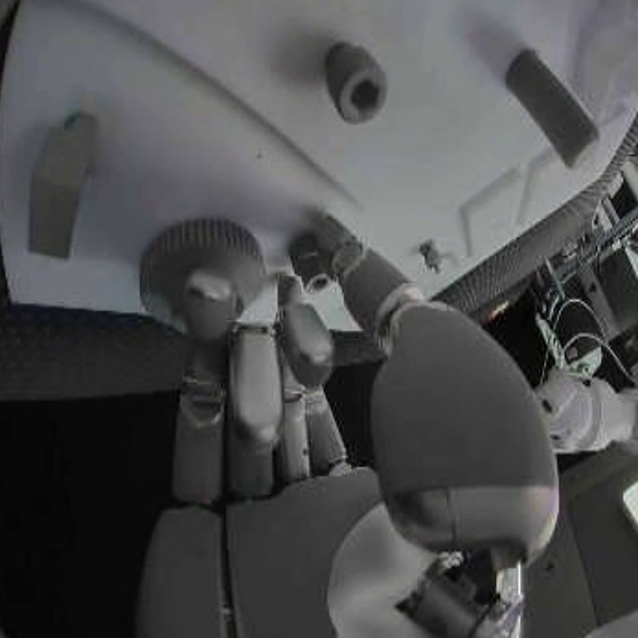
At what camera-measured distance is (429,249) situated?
179mm

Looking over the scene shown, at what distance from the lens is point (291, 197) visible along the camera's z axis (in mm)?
104

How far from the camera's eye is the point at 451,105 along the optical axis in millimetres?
78

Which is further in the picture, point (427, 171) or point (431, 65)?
point (427, 171)

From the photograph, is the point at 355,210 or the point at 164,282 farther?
the point at 355,210

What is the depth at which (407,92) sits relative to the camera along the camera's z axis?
0.233 ft

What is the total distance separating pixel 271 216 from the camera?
10.9 centimetres

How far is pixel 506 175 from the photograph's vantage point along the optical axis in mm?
130

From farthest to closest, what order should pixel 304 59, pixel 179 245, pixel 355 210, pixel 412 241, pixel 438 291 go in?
1. pixel 438 291
2. pixel 412 241
3. pixel 355 210
4. pixel 179 245
5. pixel 304 59

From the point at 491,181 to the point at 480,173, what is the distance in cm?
1.8

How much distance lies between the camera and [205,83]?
55 mm

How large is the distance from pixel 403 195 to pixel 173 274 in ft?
0.382

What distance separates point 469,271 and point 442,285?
5.7 centimetres

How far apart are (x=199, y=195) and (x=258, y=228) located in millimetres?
32

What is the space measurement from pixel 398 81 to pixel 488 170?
0.312ft

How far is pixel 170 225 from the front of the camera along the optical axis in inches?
3.52

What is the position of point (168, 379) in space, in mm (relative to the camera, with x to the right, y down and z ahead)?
(-147, 45, 216)

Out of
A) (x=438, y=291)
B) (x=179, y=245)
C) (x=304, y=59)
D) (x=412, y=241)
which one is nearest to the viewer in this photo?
(x=304, y=59)

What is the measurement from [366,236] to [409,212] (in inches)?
1.13

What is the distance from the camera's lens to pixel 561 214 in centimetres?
24.7

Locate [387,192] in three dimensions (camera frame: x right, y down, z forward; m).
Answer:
(0.034, -0.052, 0.118)

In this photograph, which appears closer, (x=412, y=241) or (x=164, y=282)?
(x=164, y=282)

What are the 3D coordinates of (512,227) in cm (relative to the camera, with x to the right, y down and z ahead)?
(20.9, -8.4, 21.3)
